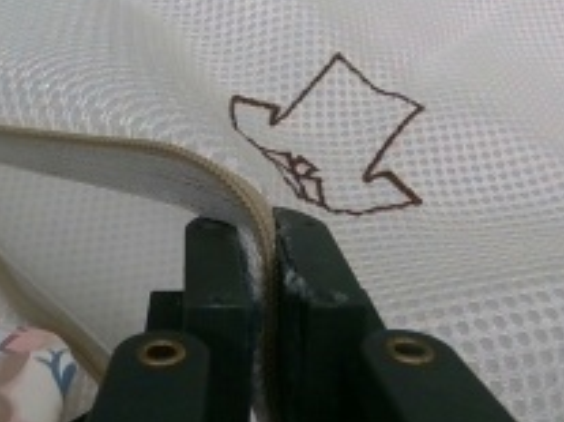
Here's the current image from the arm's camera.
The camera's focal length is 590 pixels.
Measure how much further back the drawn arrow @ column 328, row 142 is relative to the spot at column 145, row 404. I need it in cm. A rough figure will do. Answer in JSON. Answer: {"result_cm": 15}
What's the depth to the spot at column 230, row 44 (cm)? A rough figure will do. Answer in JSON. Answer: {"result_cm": 23}
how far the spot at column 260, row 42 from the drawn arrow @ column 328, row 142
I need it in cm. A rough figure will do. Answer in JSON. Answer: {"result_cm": 5}
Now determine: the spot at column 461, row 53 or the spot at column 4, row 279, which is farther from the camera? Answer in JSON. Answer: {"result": "spot at column 461, row 53"}
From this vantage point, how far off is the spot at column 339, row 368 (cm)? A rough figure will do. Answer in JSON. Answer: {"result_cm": 8}
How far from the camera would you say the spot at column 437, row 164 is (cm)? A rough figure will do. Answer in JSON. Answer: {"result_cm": 21}
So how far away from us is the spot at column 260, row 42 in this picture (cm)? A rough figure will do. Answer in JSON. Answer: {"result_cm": 23}
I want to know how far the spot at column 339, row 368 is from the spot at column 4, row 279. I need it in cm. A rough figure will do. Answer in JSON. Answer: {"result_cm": 13}
